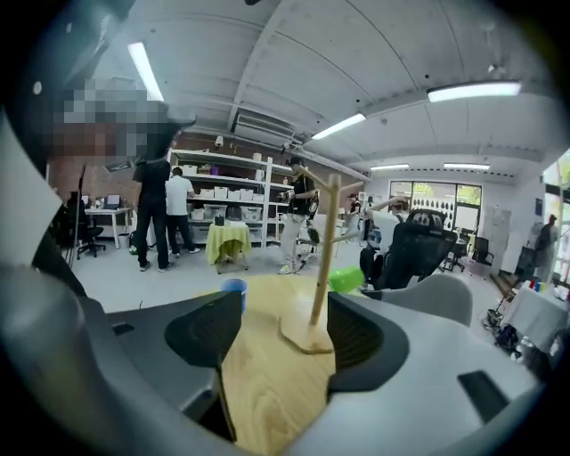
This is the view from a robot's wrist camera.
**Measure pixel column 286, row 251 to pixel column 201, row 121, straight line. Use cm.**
Approximately 373.5 centimeters

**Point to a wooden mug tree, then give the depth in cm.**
column 326, row 253, 25.4 centimeters

